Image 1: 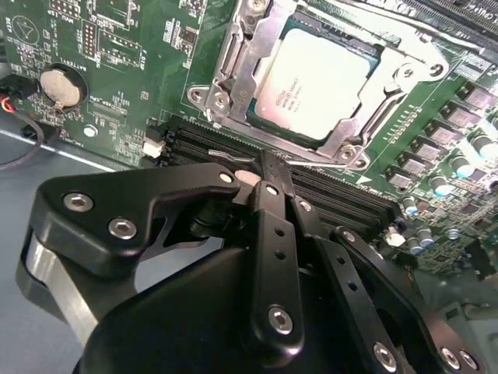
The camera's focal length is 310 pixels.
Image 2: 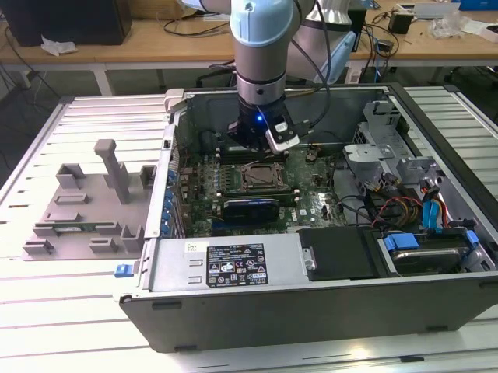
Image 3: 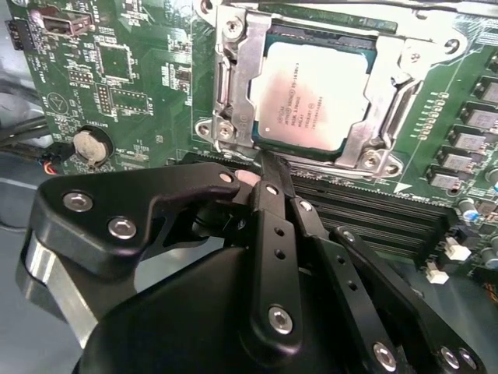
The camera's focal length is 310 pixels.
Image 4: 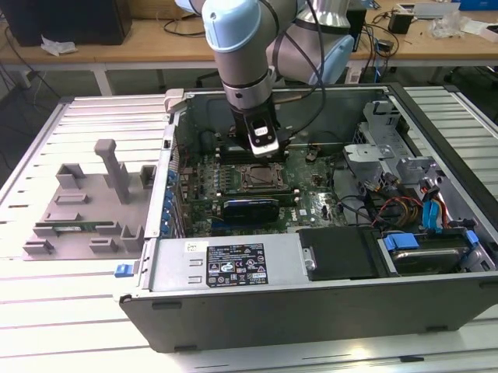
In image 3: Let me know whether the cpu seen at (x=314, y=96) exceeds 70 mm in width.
no
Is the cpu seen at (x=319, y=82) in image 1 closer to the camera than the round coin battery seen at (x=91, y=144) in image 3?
yes
